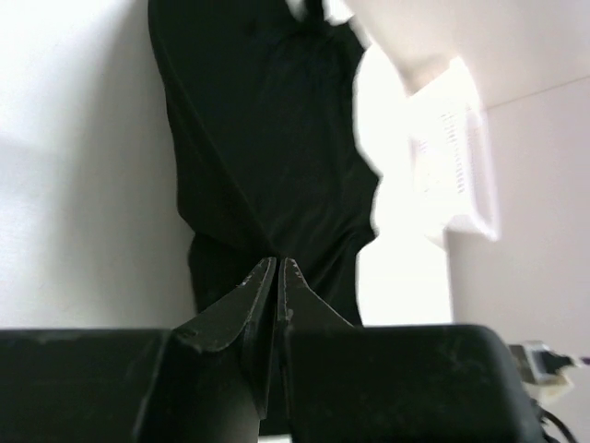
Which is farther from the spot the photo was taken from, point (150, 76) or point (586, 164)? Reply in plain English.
Point (586, 164) lies farther out.
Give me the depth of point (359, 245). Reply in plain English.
51.2 cm or so.
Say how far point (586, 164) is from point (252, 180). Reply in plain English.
Roughly 74.8 cm in a straight line.
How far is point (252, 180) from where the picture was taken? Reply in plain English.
Depth: 36.2 cm.
